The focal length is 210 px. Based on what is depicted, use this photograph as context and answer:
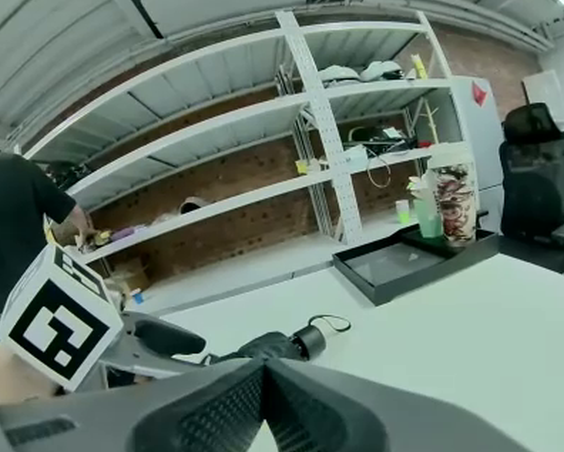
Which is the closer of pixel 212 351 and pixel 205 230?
pixel 212 351

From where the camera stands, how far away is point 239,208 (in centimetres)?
172.6

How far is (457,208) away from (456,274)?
0.413 ft

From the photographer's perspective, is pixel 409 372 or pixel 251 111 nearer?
pixel 409 372

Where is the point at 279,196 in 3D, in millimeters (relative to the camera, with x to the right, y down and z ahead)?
(-17, -244, 1743)

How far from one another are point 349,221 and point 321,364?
0.970 m

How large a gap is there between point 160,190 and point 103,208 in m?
0.607

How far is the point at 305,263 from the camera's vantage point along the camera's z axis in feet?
3.688

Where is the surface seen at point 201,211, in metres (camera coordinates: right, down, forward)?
(-0.419, -0.080, 1.082)

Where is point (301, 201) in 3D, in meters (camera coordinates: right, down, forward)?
(0.157, -0.199, 1.754)

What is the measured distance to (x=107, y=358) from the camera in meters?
0.107

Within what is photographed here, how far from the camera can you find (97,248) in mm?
1078

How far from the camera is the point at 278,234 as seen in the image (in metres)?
1.766

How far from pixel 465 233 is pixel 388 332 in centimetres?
27.5

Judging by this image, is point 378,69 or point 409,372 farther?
point 378,69

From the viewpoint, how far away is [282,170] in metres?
1.722

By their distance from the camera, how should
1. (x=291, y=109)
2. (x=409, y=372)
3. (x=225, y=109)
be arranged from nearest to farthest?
1. (x=409, y=372)
2. (x=291, y=109)
3. (x=225, y=109)

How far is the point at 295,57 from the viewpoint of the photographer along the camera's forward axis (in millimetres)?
1017

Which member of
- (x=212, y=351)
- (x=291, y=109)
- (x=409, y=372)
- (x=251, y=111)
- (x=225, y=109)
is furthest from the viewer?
(x=225, y=109)

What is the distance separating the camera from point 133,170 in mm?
1159

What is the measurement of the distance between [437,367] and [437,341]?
4.1 centimetres

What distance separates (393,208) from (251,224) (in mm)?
1193

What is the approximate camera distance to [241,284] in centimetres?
108.1
